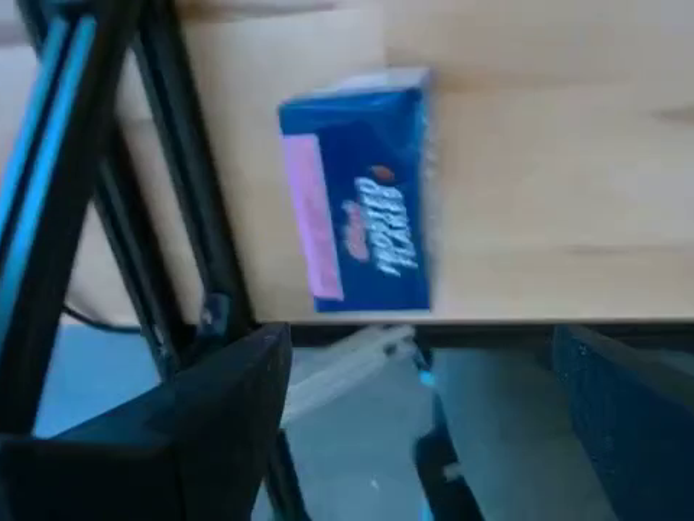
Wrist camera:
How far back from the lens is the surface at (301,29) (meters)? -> 0.241 m
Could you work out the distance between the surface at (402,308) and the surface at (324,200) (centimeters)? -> 4.6 cm
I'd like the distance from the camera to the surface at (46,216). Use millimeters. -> 169 mm
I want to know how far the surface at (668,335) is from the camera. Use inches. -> 11.1 in
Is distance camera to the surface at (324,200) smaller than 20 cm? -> Yes
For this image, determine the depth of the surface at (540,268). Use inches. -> 11.0 in
